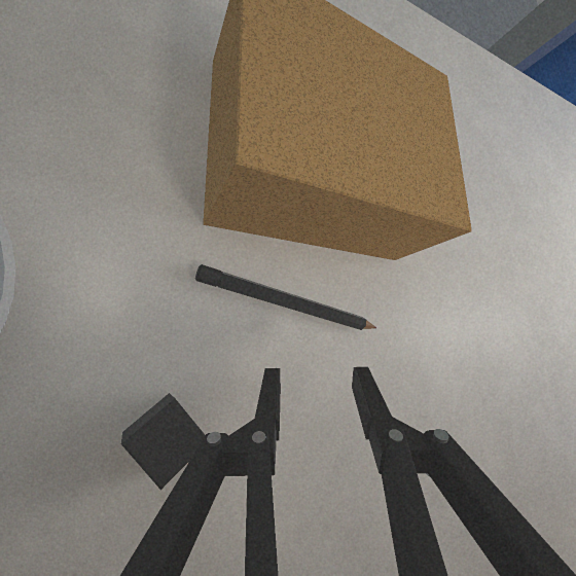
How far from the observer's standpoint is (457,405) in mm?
244

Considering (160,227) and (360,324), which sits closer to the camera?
(160,227)

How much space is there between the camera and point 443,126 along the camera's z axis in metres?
0.200

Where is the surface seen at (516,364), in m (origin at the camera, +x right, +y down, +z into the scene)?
(0.224, 0.075, 0.295)

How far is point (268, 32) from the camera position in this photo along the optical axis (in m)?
0.144

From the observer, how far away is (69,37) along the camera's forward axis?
0.543 ft

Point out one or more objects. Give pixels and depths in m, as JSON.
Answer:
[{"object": "box", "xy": [329, 135], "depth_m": 0.149}, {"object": "block", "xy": [163, 440], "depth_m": 0.125}, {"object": "pencil", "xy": [279, 297], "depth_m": 0.181}]

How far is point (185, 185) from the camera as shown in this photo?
178 mm

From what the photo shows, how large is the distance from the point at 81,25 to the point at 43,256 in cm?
13.7

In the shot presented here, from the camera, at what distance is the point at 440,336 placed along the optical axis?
0.253 m

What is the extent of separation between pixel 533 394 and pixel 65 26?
1.513 ft

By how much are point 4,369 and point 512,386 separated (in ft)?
1.220

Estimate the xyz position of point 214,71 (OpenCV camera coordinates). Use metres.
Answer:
(-0.047, -0.140, 0.194)

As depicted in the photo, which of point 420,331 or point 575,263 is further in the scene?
point 575,263

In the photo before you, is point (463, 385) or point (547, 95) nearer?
point (463, 385)

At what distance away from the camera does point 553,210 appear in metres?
0.409

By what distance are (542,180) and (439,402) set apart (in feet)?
1.232

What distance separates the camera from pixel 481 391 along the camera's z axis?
0.860 feet
